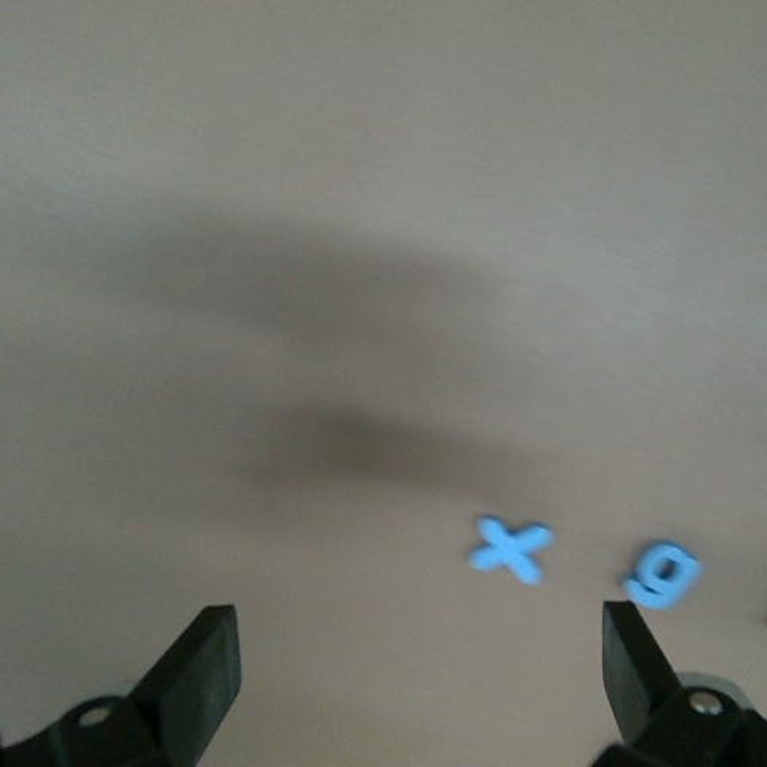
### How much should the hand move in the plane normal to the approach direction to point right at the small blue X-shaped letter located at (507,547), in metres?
Shift 0.033m right and 0.030m down.

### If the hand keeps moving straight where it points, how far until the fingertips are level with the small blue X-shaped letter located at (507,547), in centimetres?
12.1cm from the fingertips.

